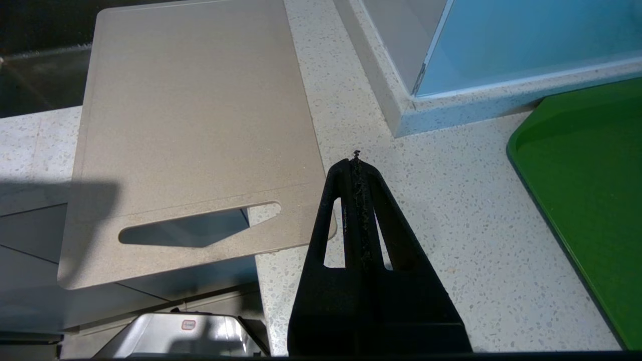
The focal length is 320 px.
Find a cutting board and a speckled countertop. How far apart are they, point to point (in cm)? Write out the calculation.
Cutting board: pixel (196, 125), depth ≈ 33.9 cm
Speckled countertop: pixel (451, 211), depth ≈ 31.9 cm
Offset in the image plane ≈ 27.4 cm
Depth offset = 33.9 − 31.9 = 2.0 cm
Total distance = √(offset in the image plane² + depth offset²) = √(27.4² + 2.0²) = 27.5 cm
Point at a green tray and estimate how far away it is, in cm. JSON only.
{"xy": [592, 190], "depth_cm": 33.7}
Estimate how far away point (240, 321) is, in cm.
83.0
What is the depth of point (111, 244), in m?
0.289
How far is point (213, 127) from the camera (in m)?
0.337
